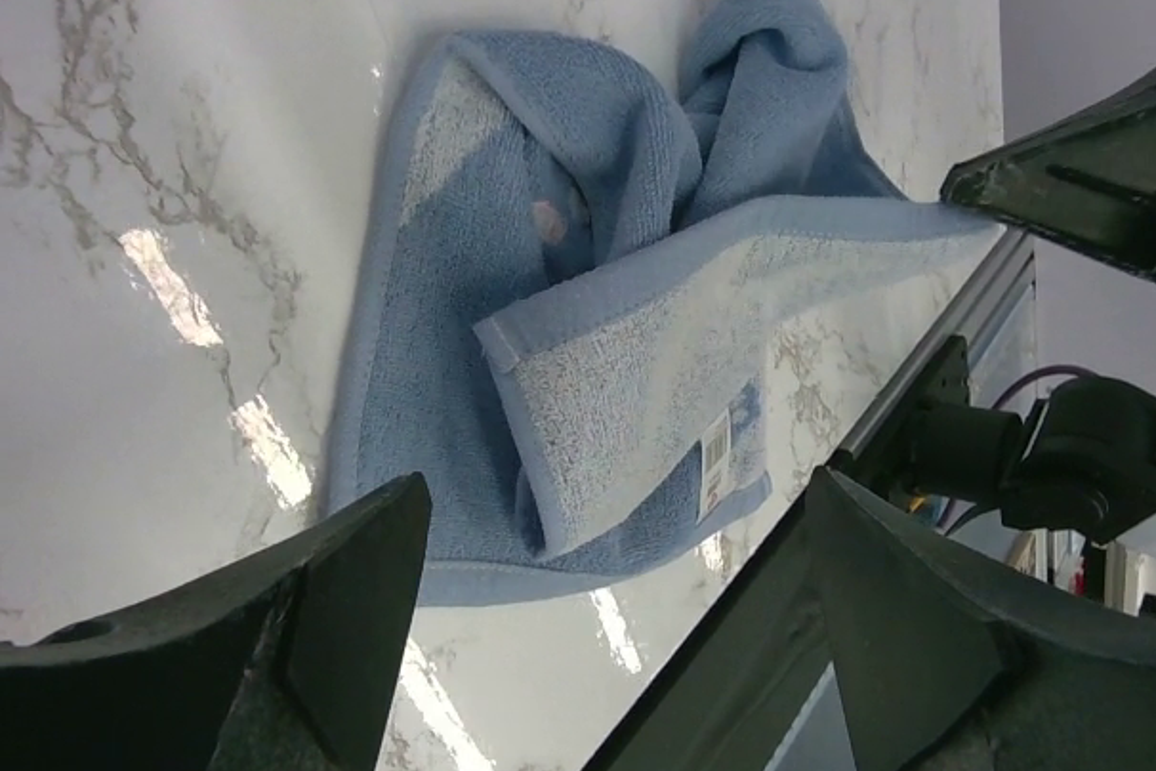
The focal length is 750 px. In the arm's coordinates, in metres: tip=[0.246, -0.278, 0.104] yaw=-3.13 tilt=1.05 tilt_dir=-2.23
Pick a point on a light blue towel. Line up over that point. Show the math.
Light blue towel: pixel (592, 249)
Spot straight below the gripper: (377, 431)
Error right in the image: about 0.078 m
Error up in the image: about 0.053 m
Image right, in the arm's axes = (cos(yaw), sin(yaw)) = (cos(-3.13), sin(-3.13)) = (-1.000, -0.012)
Image up, in the arm's axes = (-sin(yaw), cos(yaw)) = (0.012, -1.000)
Move = error right * image right + error up * image up = 0.078 * (-1.000, -0.012) + 0.053 * (0.012, -1.000) = (-0.077, -0.054) m
Goal = tip + move = (0.246, -0.278) + (-0.077, -0.054) = (0.169, -0.332) m
Distance to move = sqrt((-0.077)^2 + (-0.054)^2) = 0.094 m
Lined up already (within 0.02 m)? 0.094 >= 0.02, so no
